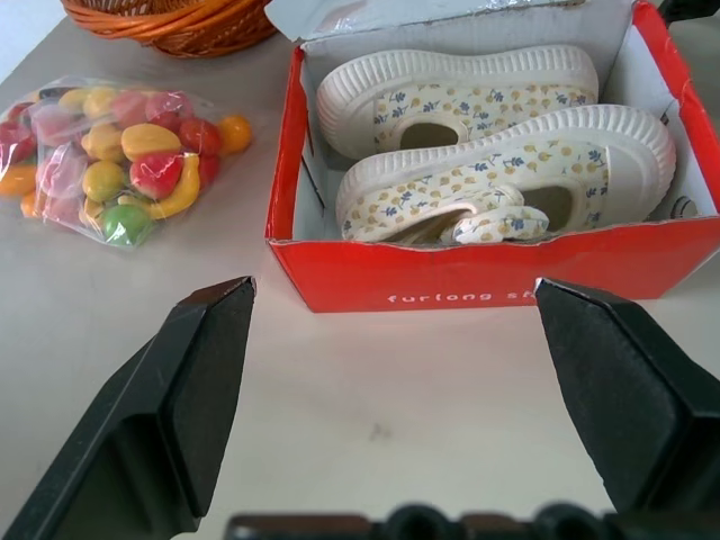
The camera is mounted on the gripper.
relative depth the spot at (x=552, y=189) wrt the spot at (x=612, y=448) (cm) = 12.4
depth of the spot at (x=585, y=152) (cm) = 19.4
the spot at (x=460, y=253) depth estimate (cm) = 17.3
